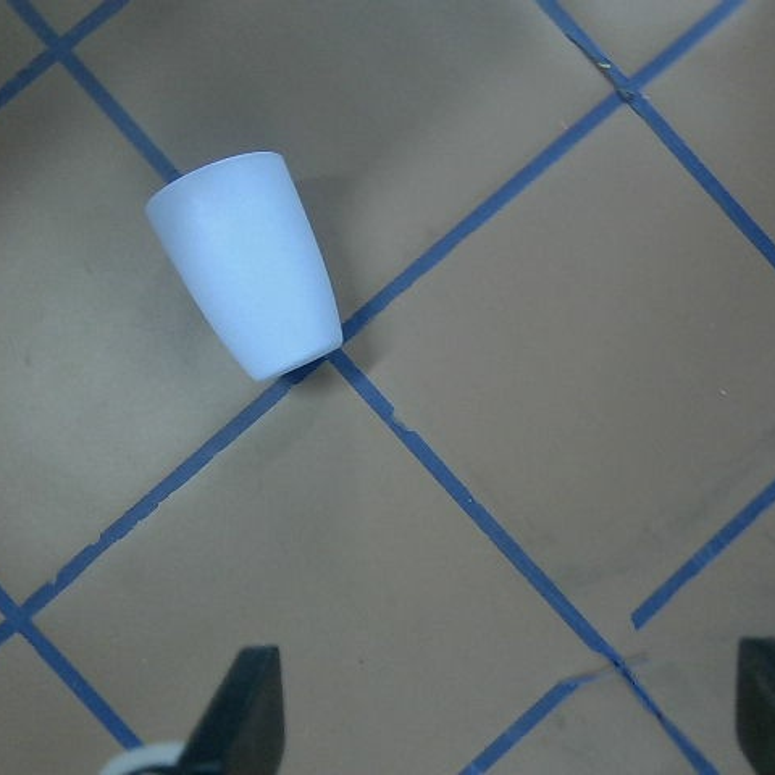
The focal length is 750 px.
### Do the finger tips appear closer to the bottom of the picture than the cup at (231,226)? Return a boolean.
True

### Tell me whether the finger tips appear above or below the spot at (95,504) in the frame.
Below

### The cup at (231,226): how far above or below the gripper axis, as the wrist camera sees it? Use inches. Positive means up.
+4.6

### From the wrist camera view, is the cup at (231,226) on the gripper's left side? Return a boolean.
True

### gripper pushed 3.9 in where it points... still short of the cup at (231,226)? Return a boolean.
True

